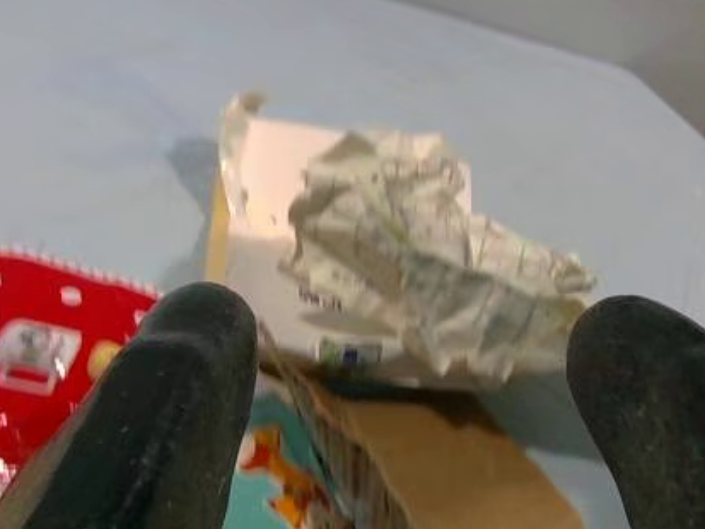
Where along the depth axis is pixel [579, 190], counting from the camera? Roughly is fine. -> 44cm
Given pixel [64, 268] and pixel [277, 482], return the one farther from the camera. -> pixel [64, 268]
Compare the depth of pixel [87, 282] and pixel [545, 203]; which is closer to the camera? -> pixel [87, 282]
